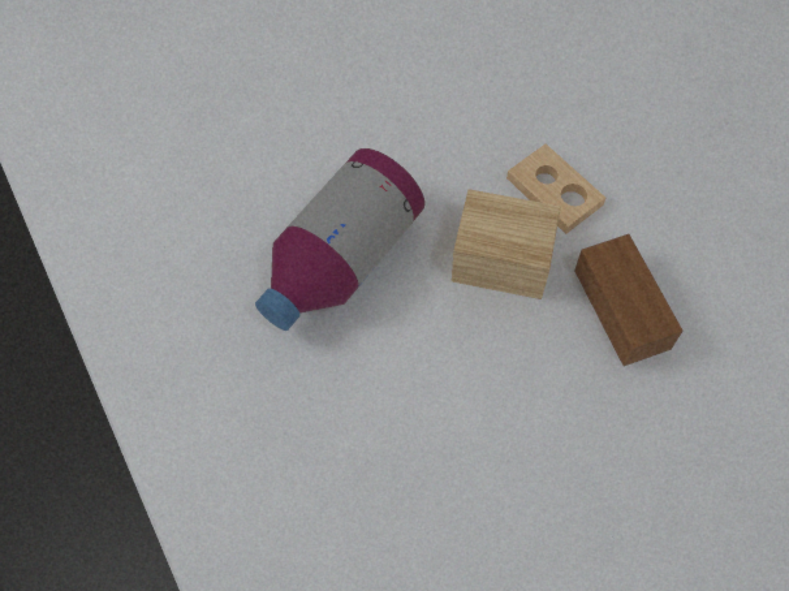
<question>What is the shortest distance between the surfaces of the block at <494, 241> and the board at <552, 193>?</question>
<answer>~0.5 inches</answer>
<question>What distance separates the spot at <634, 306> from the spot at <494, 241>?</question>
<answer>~4.3 inches</answer>
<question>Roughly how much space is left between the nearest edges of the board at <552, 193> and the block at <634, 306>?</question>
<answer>~1.2 inches</answer>
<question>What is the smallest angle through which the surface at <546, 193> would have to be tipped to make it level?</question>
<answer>~1°</answer>
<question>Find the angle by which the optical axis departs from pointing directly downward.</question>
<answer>~27°</answer>
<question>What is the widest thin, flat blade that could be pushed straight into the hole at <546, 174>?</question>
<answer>~0.7 inches</answer>
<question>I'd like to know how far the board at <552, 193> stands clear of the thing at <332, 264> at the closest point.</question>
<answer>~3.2 inches</answer>
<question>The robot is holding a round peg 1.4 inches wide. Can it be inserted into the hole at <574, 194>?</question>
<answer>No</answer>
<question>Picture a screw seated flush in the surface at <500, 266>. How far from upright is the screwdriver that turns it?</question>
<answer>~89°</answer>
